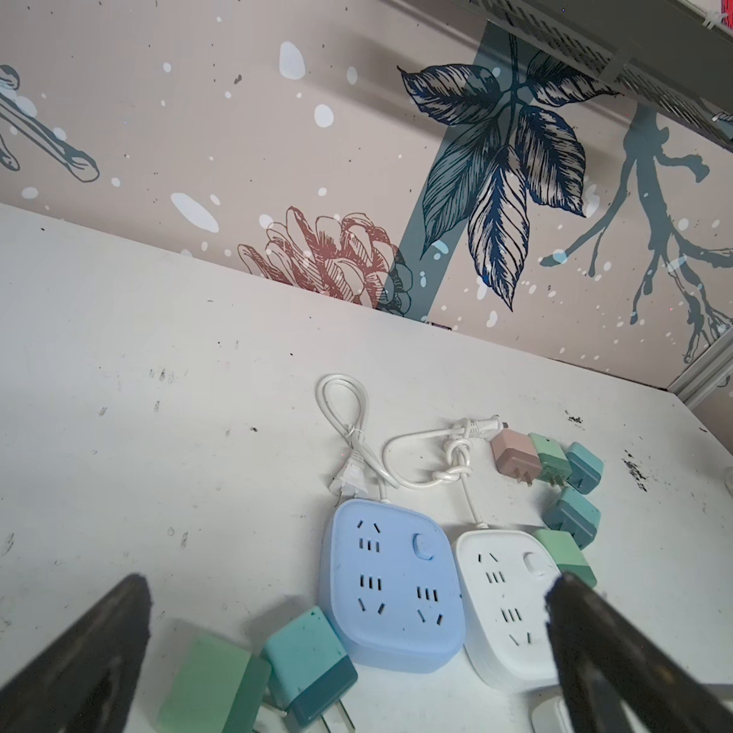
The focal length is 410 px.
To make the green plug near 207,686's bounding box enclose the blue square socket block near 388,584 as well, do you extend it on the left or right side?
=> right
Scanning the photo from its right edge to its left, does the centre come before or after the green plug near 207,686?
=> before
